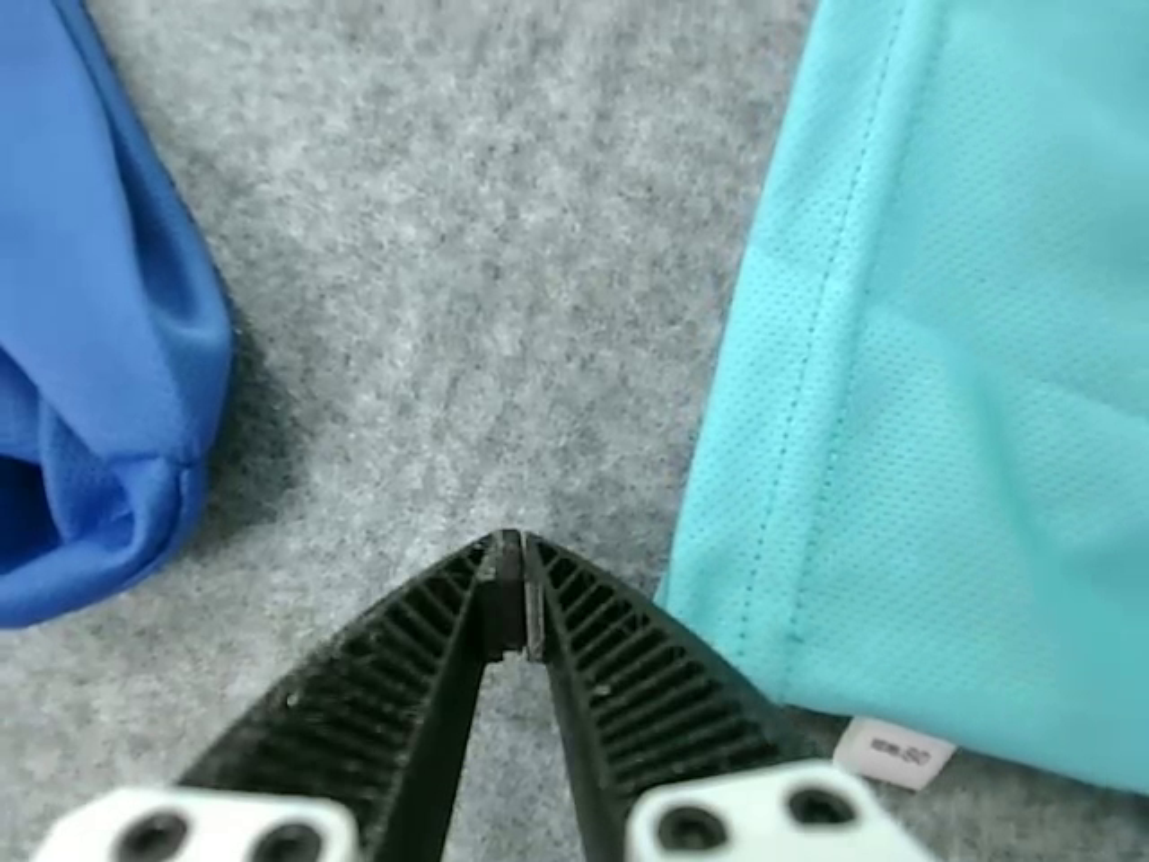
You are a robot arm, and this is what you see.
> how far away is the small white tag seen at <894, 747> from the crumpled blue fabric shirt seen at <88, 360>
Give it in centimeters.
Best guess: 13 centimeters.
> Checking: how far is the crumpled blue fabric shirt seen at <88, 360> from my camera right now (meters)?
The depth is 0.12 meters.
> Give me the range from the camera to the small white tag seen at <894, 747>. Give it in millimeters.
Looks like 126 millimeters.
